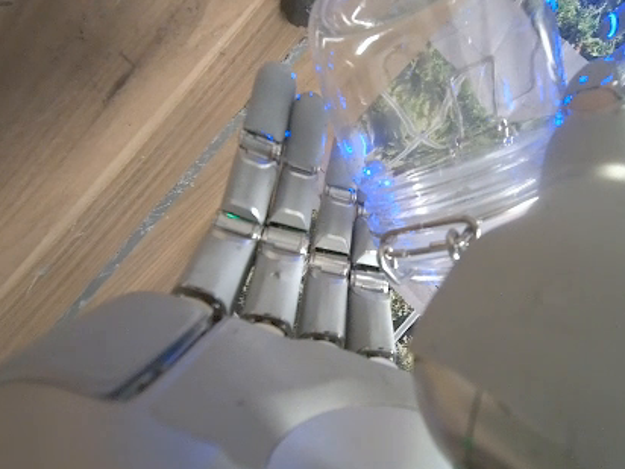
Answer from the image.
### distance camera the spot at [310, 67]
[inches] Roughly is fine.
16 in

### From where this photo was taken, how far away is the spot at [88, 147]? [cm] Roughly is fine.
29 cm

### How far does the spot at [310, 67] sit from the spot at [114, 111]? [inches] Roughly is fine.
8 in

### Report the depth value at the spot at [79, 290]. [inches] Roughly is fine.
16 in

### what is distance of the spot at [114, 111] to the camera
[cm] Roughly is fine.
28 cm

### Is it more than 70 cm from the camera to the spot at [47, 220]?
nope

